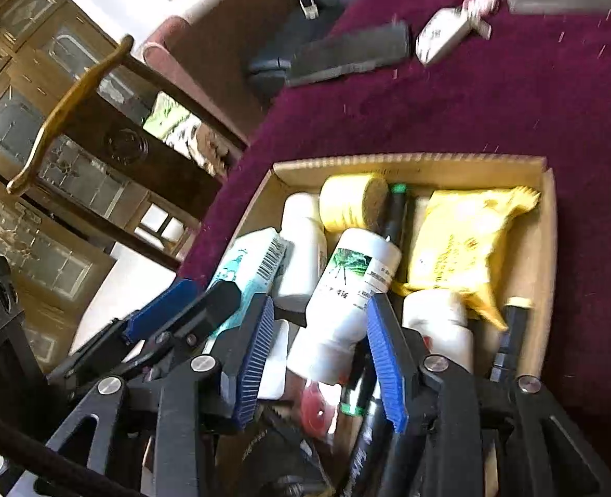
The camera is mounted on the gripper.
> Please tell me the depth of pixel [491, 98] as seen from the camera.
As far as I can tell, pixel [491, 98] is 202 millimeters from the camera.
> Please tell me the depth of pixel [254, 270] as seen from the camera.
As far as I can tell, pixel [254, 270] is 181 millimeters from the camera.
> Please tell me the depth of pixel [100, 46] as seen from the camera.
As far as I can tell, pixel [100, 46] is 2029 millimeters from the camera.
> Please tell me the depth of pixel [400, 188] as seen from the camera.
As far as I can tell, pixel [400, 188] is 195 millimeters from the camera.
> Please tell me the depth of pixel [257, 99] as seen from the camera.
As far as I can tell, pixel [257, 99] is 1233 millimeters from the camera.
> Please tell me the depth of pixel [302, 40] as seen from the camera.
As far as I can tell, pixel [302, 40] is 1026 millimeters from the camera.
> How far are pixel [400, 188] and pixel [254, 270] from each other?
distance from pixel [400, 188] to pixel [254, 270] is roughly 103 millimeters
